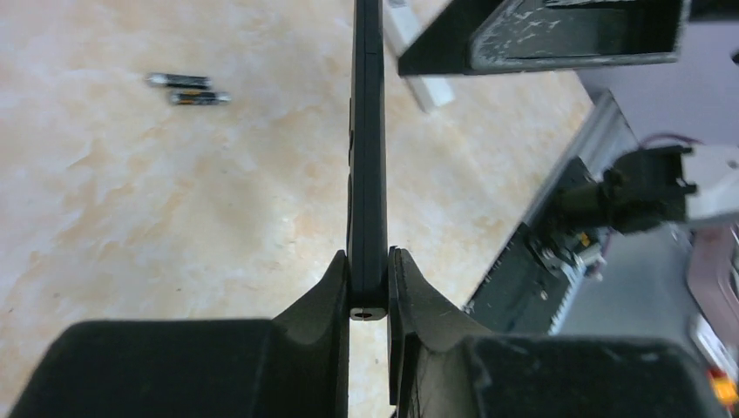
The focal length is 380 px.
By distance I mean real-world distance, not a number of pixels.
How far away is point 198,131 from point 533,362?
0.988 feet

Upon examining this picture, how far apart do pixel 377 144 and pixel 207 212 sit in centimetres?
19.7

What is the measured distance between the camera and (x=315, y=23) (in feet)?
1.197

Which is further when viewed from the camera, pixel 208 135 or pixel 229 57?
pixel 229 57

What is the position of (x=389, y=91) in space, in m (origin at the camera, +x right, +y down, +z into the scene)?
(0.014, -0.125, 0.399)

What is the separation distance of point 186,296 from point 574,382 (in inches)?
10.91

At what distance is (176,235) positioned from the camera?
0.870 ft

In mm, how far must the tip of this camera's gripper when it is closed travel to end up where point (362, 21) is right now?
95

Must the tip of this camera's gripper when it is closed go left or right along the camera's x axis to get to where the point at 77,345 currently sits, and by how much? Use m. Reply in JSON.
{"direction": "left", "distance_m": 0.026}

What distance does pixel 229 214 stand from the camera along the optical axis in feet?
0.942

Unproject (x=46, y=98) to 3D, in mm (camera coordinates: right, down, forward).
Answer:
(-212, -71, 240)

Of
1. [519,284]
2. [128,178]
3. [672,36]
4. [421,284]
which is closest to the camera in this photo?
[421,284]

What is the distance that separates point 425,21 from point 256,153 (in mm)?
281

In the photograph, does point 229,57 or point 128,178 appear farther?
point 229,57

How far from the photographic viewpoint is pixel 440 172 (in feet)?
1.367

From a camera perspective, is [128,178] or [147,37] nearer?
[128,178]

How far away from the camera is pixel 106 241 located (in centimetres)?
24.2

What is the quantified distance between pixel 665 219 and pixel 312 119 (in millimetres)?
383

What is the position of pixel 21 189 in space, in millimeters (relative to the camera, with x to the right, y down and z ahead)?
(-214, -12, 225)

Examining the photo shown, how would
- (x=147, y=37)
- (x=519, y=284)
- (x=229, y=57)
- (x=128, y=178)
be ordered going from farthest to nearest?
(x=519, y=284) → (x=229, y=57) → (x=147, y=37) → (x=128, y=178)

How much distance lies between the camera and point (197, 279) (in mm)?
267

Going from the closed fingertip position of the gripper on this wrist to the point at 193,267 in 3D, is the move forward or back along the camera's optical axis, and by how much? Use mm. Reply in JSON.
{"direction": "forward", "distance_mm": 118}

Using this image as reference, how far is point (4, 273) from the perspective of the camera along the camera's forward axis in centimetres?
21.4

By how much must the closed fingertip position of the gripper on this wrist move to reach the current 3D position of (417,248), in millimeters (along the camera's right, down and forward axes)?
(42, 21, 231)

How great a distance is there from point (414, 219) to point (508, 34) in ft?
0.828

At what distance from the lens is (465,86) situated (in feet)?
1.540

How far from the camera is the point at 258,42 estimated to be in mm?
328
